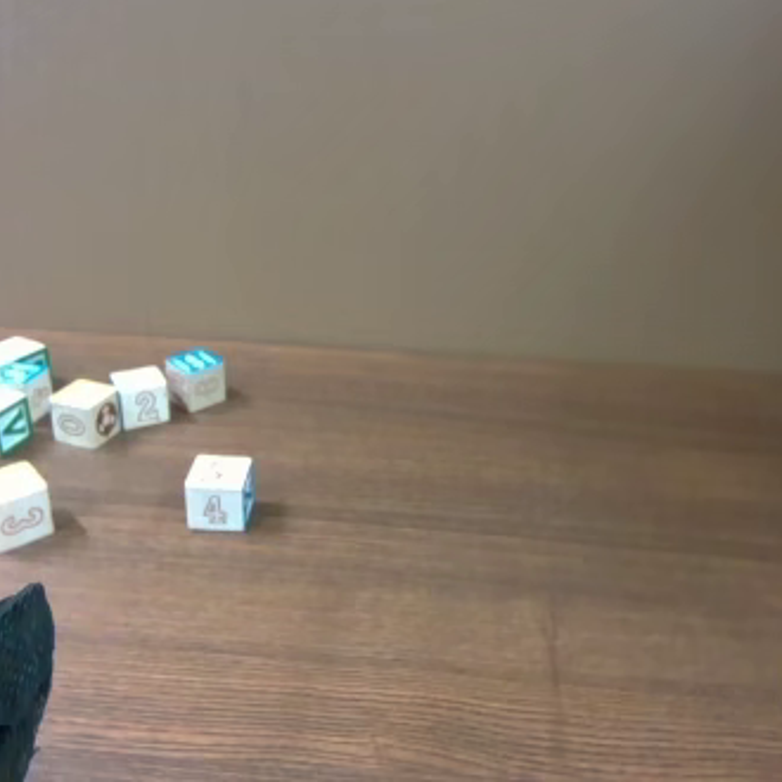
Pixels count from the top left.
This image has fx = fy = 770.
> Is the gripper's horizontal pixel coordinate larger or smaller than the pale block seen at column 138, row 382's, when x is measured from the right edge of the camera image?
smaller
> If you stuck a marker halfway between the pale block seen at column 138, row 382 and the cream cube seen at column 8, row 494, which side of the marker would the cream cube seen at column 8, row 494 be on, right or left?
left
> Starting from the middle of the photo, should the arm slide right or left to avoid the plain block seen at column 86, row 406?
right
